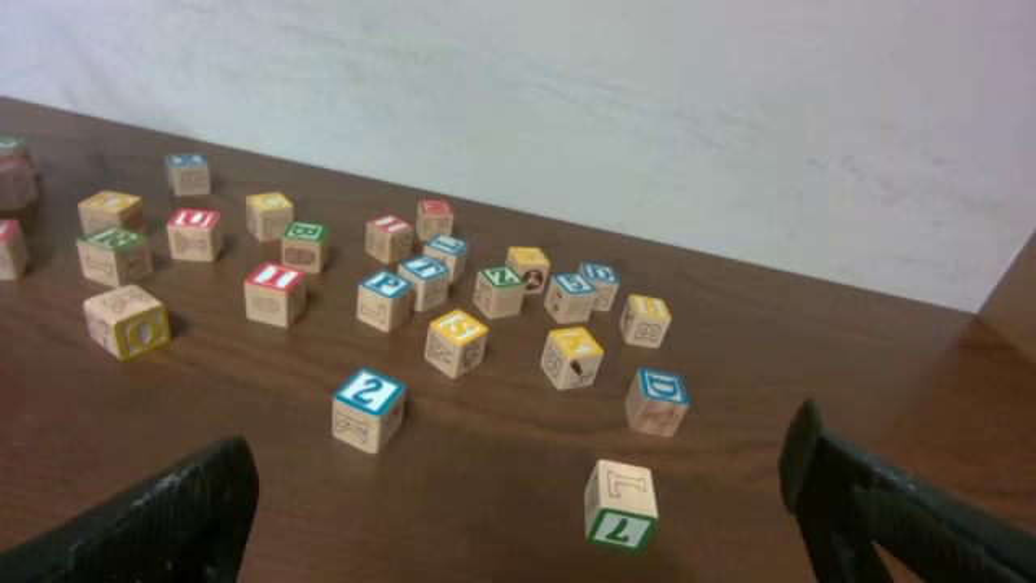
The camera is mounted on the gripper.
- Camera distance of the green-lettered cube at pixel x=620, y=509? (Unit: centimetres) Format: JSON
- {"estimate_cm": 26.0}
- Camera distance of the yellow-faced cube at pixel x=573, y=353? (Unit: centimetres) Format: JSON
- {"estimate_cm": 35.8}
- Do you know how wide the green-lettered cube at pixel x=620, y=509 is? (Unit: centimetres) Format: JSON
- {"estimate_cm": 3.8}
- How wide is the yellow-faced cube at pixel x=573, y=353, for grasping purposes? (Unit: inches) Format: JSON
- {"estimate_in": 1.7}
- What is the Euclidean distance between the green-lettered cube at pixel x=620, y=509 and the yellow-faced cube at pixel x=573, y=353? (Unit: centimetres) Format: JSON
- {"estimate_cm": 11.8}
